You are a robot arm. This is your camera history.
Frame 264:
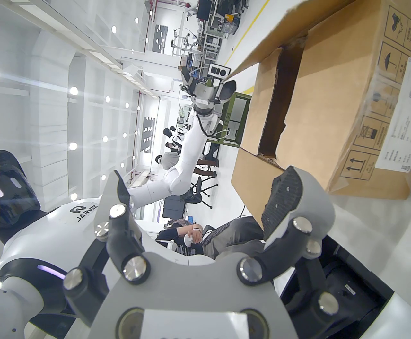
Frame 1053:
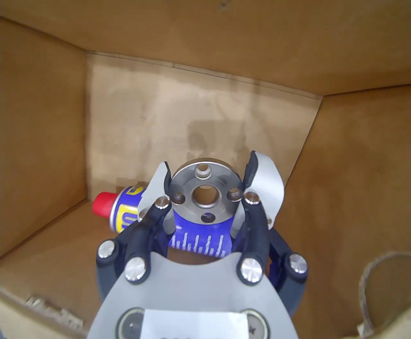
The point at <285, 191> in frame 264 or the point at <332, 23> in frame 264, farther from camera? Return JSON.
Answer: {"answer": "point at <332, 23> in frame 264"}
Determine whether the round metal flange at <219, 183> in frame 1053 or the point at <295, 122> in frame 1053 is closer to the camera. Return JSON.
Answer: {"answer": "round metal flange at <219, 183> in frame 1053"}
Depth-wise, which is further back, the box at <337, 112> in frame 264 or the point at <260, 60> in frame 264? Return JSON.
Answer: {"answer": "point at <260, 60> in frame 264"}
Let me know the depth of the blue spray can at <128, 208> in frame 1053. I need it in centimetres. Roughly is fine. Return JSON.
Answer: {"answer_cm": 17}
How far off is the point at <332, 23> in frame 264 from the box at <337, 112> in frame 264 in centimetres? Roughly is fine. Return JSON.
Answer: {"answer_cm": 13}
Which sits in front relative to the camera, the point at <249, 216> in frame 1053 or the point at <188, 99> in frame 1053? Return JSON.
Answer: {"answer": "point at <249, 216> in frame 1053"}
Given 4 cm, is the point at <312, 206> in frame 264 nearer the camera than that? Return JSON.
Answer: {"answer": false}
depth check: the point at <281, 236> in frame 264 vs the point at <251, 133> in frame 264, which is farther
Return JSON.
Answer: {"answer": "point at <251, 133> in frame 264"}
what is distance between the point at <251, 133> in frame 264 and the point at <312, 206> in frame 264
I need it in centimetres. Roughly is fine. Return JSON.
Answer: {"answer_cm": 35}
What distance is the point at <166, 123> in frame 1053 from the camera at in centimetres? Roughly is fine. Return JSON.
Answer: {"answer_cm": 20}
